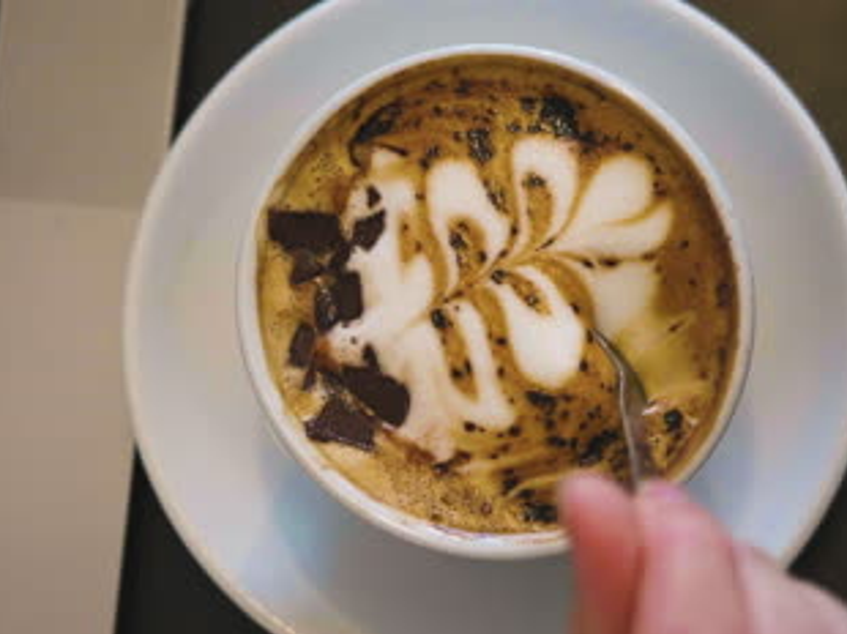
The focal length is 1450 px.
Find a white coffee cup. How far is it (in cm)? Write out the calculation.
Position in the image: (290, 422)
Edge pixels: (301, 465), (684, 132)
Size in the image = sqrt((684 - 301)**2 + (465 - 132)**2) = 508 px
Real size ~ 9.6 cm
Distance = focal length * real size / size in the image = 1450 * 9.6 / 508 = 27.4 cm
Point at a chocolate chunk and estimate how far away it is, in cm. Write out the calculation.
Position in the image: (304, 230)
Edge pixels: (266, 222), (340, 236)
Size in the image = sqrt((340 - 266)**2 + (236 - 222)**2) = 75 px
Real size ~ 1.5 cm
Distance = focal length * real size / size in the image = 1450 * 1.5 / 75 = 29.0 cm
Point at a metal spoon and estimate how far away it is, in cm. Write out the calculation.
Position in the image: (629, 414)
Edge pixels: (596, 329), (646, 479)
Size in the image = sqrt((646 - 596)**2 + (479 - 329)**2) = 158 px
Real size ~ 3.0 cm
Distance = focal length * real size / size in the image = 1450 * 3.0 / 158 = 27.5 cm
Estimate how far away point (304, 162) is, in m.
0.29
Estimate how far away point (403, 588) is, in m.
0.29
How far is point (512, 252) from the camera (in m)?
0.29
